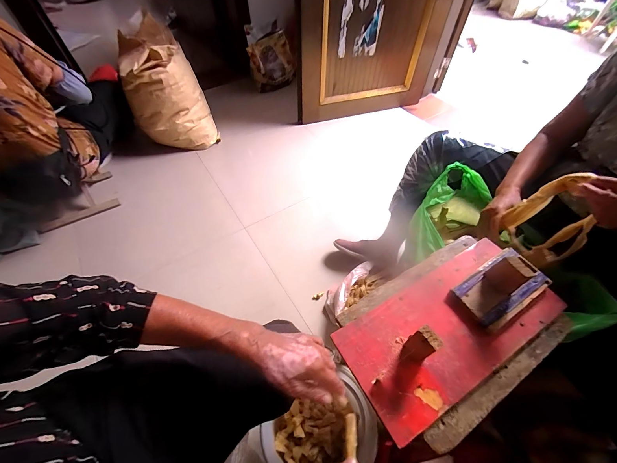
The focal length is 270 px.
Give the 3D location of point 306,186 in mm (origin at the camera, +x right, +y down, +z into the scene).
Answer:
(-13, -262, 1624)

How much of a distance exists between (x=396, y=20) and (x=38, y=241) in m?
1.850

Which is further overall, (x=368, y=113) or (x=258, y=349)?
(x=368, y=113)

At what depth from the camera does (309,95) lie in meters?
1.487

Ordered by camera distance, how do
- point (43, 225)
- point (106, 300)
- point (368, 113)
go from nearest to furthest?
1. point (106, 300)
2. point (43, 225)
3. point (368, 113)

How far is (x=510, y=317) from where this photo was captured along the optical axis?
0.443 metres

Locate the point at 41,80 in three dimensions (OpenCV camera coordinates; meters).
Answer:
(-0.852, -0.480, 0.874)

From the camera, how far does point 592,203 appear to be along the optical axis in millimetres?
485

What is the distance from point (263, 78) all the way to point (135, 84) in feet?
2.617

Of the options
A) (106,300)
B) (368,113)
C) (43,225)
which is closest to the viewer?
(106,300)

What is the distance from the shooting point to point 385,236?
3.252ft

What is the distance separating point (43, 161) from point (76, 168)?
0.297ft

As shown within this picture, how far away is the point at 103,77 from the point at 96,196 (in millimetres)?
509

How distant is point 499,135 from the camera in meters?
2.073

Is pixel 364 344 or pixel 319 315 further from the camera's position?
pixel 319 315

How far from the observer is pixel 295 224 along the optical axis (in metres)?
1.127

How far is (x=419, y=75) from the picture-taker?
1572 mm

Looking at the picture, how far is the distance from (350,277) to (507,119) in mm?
2085

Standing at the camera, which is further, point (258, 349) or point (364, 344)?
point (364, 344)

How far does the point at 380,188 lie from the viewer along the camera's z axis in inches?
69.85

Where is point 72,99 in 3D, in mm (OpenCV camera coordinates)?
(-844, -472, 979)

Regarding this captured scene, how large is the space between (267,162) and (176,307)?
1.306 meters

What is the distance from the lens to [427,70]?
1577 mm
